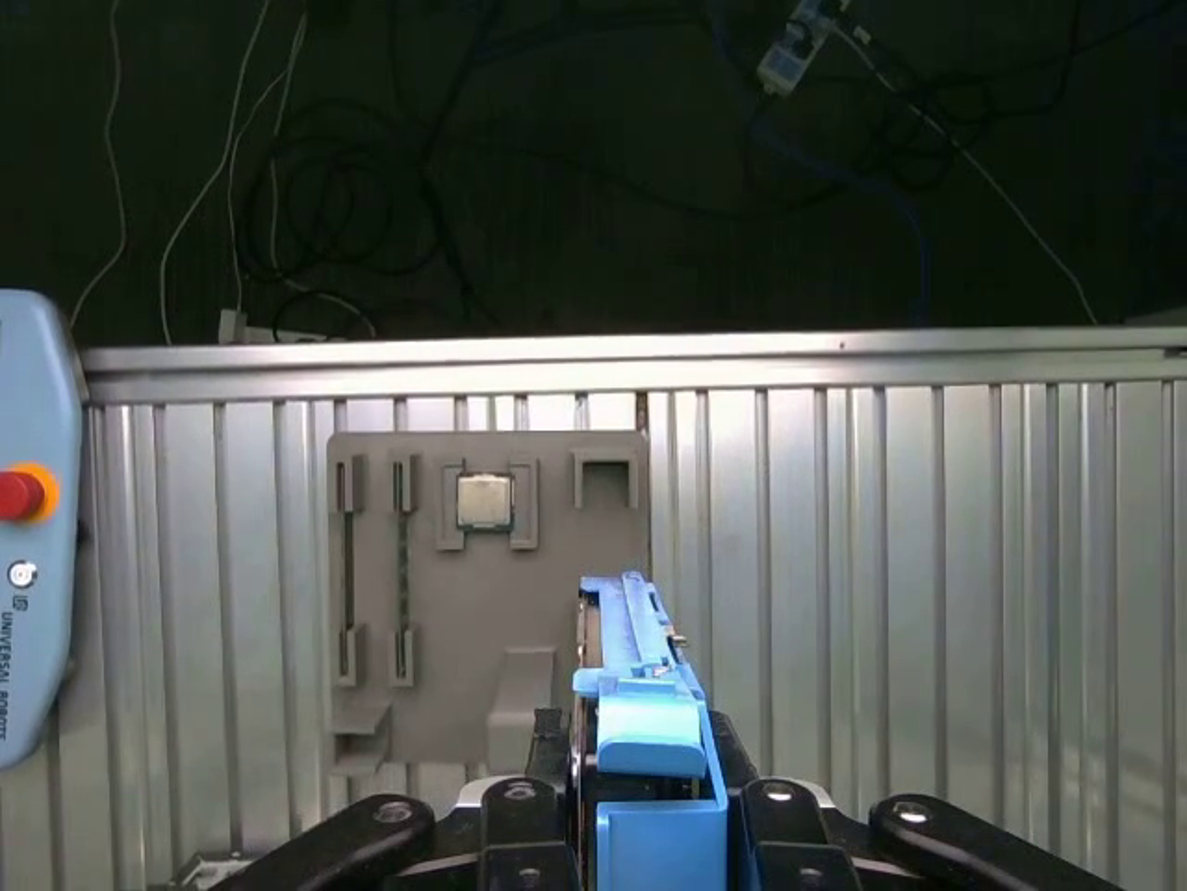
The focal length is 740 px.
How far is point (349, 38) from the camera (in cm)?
128.9
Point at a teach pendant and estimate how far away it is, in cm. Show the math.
Location: (28, 559)
Edges: (43, 296), (43, 732)
Size in pixels = 732 - 296 = 436 px
Physical size: about 27.1 cm
Distance from the camera = focal length * physical size / size in pixels = 740 * 27.1 / 436 = 46.0 cm
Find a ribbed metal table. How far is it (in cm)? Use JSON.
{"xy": [891, 559], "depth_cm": 49.1}
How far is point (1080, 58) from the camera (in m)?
1.334
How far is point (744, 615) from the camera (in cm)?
48.9
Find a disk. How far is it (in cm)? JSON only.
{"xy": [640, 713], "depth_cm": 13.2}
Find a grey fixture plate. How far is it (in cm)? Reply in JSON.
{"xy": [486, 594], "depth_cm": 47.5}
